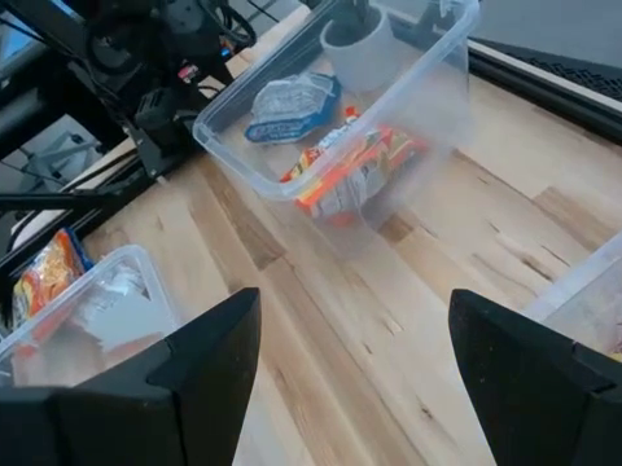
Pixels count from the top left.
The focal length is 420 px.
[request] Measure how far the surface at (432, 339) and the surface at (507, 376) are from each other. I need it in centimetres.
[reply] 30.2
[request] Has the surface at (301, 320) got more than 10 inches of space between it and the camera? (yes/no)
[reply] Yes
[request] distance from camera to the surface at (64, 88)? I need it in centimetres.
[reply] 94.1
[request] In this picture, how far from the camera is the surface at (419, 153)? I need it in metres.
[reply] 0.431
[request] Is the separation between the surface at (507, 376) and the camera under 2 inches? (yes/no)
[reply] No
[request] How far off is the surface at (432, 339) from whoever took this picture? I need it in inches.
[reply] 14.4
